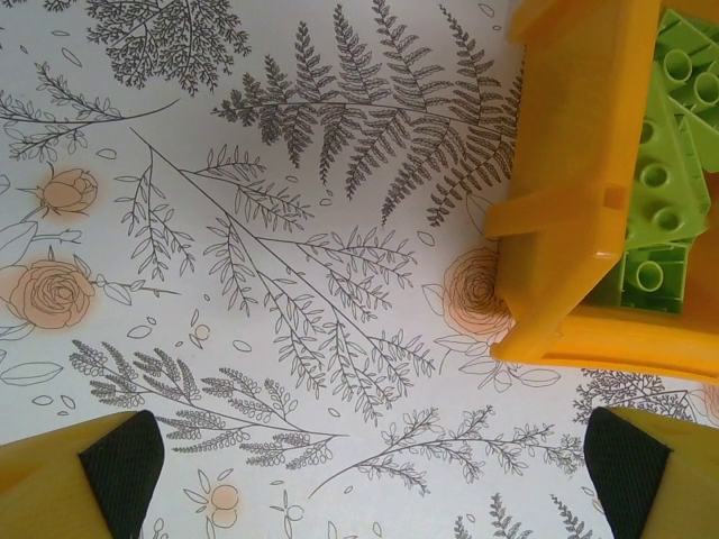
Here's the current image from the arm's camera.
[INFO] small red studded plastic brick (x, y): No small red studded plastic brick in view.
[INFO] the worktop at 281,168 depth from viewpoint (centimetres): 18.2
